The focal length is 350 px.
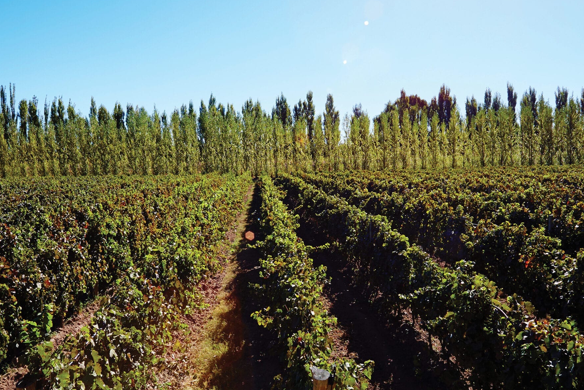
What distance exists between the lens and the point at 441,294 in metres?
5.43

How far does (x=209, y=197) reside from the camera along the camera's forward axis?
1633 centimetres

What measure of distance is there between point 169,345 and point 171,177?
26002 mm

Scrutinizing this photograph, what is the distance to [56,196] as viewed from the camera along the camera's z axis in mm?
14813

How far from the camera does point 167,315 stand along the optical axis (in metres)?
6.04

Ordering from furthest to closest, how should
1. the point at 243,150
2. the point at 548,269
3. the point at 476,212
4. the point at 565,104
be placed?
the point at 565,104, the point at 243,150, the point at 476,212, the point at 548,269

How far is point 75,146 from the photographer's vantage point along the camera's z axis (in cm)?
4937

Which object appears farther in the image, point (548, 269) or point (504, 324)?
point (548, 269)

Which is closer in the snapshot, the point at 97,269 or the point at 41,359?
the point at 41,359

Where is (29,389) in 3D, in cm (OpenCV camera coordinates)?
(-234, 173, 297)

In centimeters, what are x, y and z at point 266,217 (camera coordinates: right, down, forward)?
(-97, 81, 1271)

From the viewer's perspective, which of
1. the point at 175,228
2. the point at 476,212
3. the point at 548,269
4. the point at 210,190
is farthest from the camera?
the point at 210,190

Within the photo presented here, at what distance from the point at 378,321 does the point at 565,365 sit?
4.28 meters

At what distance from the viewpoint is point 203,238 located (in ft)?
33.7

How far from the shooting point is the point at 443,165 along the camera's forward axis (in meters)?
51.8

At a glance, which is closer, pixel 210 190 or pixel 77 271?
pixel 77 271

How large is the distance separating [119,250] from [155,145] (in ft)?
150

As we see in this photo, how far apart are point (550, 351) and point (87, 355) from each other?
16.1ft

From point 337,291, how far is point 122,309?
5.93 metres

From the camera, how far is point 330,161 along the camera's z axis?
5299 centimetres

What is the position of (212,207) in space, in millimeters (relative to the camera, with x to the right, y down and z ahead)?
(-3239, 495, 13882)

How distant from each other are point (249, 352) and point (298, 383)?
9.64ft

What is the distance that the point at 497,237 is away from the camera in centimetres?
841
